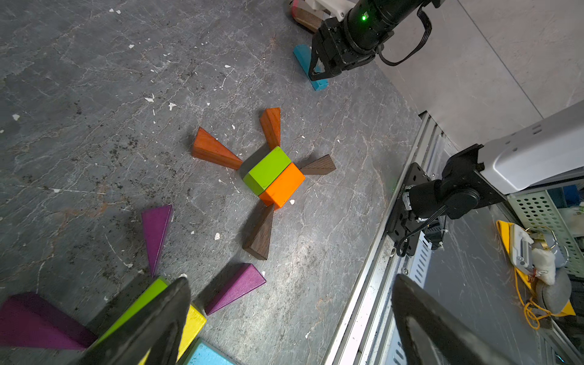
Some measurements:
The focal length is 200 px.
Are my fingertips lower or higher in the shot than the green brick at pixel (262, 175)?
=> Lower.
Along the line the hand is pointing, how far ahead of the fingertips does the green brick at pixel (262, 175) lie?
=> 16.9 centimetres.
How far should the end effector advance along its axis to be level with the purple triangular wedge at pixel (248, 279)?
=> 8.3 centimetres.
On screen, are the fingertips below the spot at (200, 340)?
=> No.
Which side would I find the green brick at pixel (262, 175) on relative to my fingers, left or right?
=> Left.
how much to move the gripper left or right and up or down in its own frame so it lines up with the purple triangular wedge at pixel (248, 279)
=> 4.5 centimetres left, then 10.2 centimetres down.
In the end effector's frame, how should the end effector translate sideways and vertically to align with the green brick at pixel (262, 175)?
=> 3.6 centimetres left, then 3.0 centimetres down.
